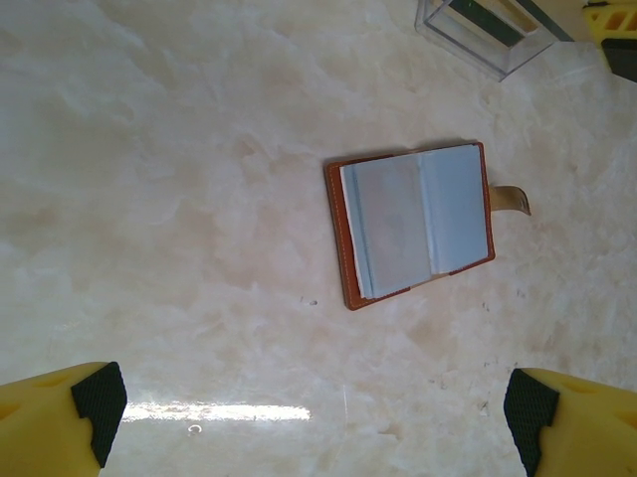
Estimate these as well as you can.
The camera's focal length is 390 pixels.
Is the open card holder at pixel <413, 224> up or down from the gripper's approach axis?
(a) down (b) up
(a) down
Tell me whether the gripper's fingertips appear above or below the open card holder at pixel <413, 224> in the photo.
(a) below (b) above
(a) below
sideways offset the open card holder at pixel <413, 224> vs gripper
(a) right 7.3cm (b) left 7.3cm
(a) right 7.3cm
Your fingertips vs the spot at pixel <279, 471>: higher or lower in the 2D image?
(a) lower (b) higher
(b) higher
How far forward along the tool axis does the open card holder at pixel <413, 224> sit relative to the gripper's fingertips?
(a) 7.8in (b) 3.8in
(a) 7.8in
